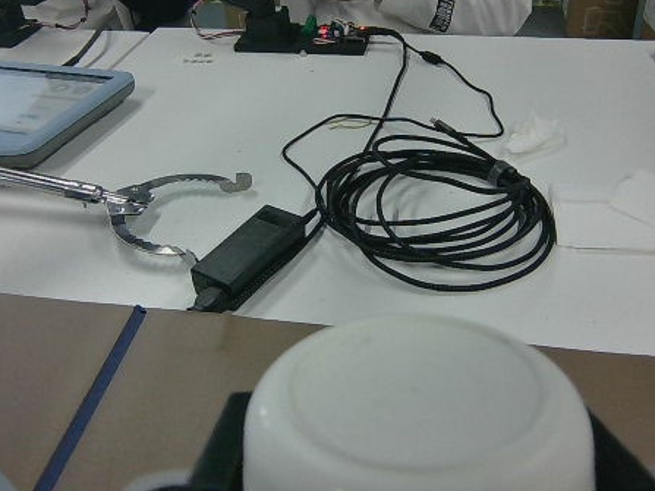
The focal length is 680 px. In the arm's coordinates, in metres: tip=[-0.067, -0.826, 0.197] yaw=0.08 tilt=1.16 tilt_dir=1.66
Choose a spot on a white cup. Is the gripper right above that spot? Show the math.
White cup: at (389, 421)
Where the gripper would land: (401, 424)
Offset right in the image ≈ -0.005 m
Offset up in the image ≈ -0.035 m
Image right, in the arm's axes = (cos(yaw), sin(yaw)) = (cos(0.08), sin(0.08)) = (0.997, 0.080)
Image up, in the arm's axes = (-sin(yaw), cos(yaw)) = (-0.080, 0.997)
Move = offset right × image right + offset up × image up = -0.005 × (0.997, 0.080) + (-0.035) × (-0.080, 0.997) = (-0.002, -0.035) m
New position = tip + move = (-0.067, -0.826) + (-0.002, -0.035) = (-0.069, -0.861) m
Length of the move = √((-0.002)² + (-0.035)²) = 0.035 m
Lined up (within 0.02 m)? 0.035 ≥ 0.02, so no
